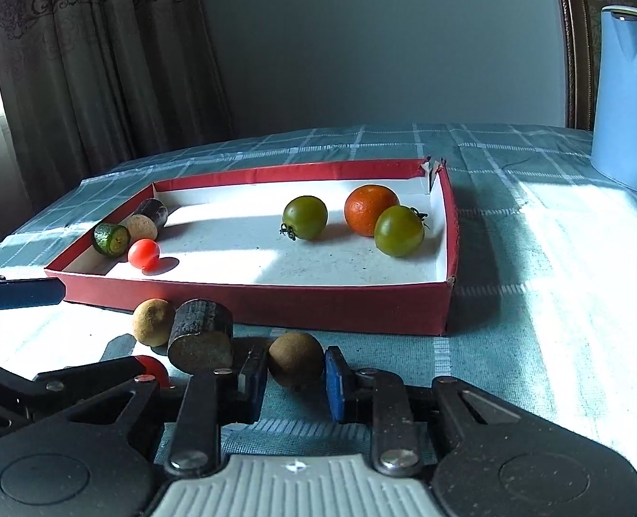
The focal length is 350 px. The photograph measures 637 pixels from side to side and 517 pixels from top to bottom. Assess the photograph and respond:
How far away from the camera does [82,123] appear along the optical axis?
32.18 inches

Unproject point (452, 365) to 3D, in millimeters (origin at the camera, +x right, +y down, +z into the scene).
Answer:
(68, 53, 164)

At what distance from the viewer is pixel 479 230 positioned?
10.47 inches

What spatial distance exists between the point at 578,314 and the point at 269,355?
0.179m

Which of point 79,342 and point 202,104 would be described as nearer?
point 79,342

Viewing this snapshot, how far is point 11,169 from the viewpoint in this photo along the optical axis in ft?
2.164

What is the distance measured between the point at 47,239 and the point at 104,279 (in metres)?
0.298

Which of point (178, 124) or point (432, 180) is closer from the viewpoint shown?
point (432, 180)

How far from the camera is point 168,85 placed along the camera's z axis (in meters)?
1.121

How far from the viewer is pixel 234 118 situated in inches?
53.90

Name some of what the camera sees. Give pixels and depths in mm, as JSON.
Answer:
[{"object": "red tray", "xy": [298, 299], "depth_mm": 185}]

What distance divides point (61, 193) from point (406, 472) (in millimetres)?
1170

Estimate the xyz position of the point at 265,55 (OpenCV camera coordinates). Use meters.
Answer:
(-0.184, -0.752, 1.157)

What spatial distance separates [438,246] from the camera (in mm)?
250

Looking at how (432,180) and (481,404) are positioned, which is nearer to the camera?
(481,404)

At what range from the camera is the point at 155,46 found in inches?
40.63

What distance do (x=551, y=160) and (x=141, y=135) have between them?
3.681ft

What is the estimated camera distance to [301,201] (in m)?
0.278
